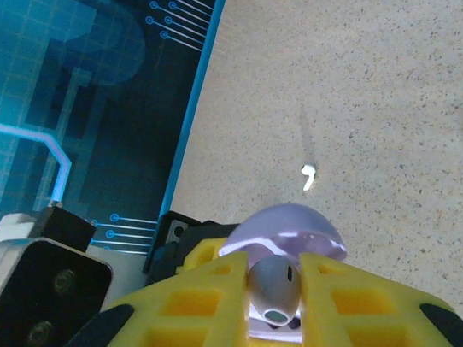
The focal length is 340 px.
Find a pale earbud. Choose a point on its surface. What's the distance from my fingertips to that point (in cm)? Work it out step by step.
Where the fingertips would meet: pixel (274, 269), depth ≈ 9.3 cm
Pale earbud: pixel (272, 278), depth ≈ 8.4 cm
Forward = object depth - fingertip depth = 8.4 - 9.3 = -0.9 cm
Right of the fingertips ≈ -0.1 cm
Down from the fingertips ≈ -0.1 cm
Total distance = √(forward² + right² + down²) = √((-0.9)² + (-0.1)² + (-0.1)²) = 0.9 cm
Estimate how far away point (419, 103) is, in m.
0.304
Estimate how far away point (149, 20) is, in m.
0.752
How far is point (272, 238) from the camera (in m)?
0.103
